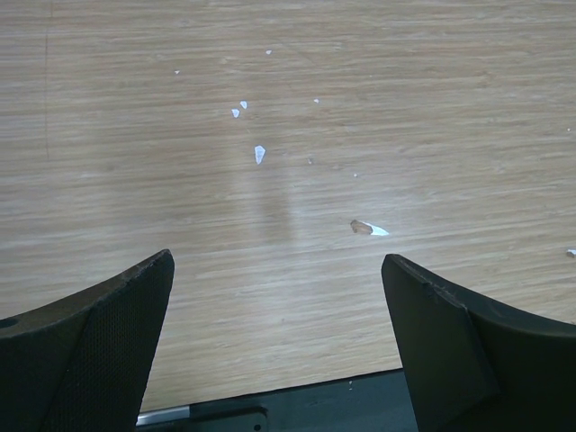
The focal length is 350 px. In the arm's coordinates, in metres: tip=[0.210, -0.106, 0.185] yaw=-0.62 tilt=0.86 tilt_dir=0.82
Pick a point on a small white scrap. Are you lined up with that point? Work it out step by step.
Small white scrap: pixel (258, 150)
Going straight down, the gripper lands at: (255, 232)
Error right in the image ≈ 0.003 m
Error up in the image ≈ 0.073 m
Image right, in the arm's axes = (cos(yaw), sin(yaw)) = (cos(-0.62), sin(-0.62)) = (0.814, -0.581)
Image up, in the arm's axes = (-sin(yaw), cos(yaw)) = (0.581, 0.814)
Move = error right · image right + error up · image up = 0.003 · (0.814, -0.581) + 0.073 · (0.581, 0.814) = (0.045, 0.058) m
New position = tip + move = (0.210, -0.106) + (0.045, 0.058) = (0.255, -0.048) m
Length of the move = √(0.045² + 0.058²) = 0.073 m
Lined up (within 0.02 m)? 0.073 ≥ 0.02, so no
